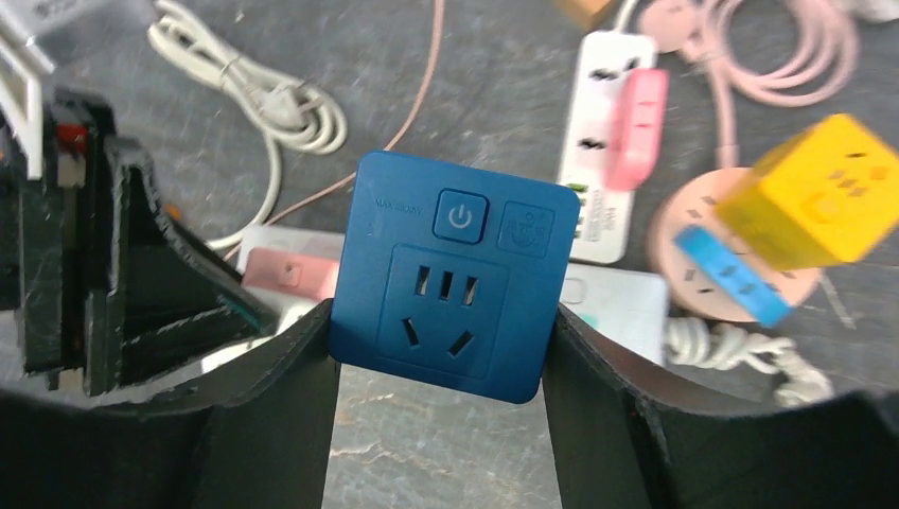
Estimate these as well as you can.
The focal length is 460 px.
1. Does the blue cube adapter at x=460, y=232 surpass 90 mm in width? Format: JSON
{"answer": false}
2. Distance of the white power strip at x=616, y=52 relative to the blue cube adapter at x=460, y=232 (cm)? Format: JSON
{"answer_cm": 26.5}
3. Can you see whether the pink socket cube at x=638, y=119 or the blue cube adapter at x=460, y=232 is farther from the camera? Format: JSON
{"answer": "pink socket cube"}
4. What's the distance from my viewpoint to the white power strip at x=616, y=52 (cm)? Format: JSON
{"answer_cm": 31.3}
